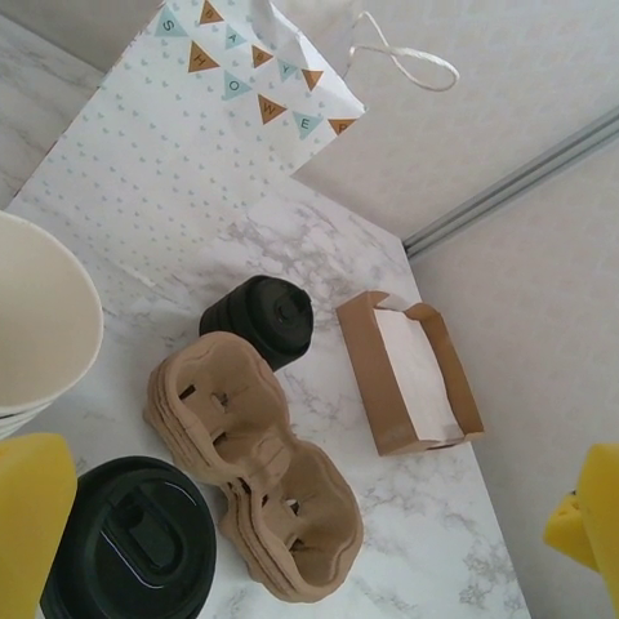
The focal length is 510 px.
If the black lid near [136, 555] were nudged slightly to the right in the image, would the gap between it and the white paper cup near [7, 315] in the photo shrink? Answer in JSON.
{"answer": "no"}
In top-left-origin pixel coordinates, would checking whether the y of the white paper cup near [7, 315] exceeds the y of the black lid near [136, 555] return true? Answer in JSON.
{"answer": "no"}
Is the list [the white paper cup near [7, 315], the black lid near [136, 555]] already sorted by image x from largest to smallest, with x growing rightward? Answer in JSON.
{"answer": "no"}
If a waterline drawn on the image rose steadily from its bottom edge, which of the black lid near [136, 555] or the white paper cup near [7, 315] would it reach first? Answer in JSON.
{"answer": "the black lid"}
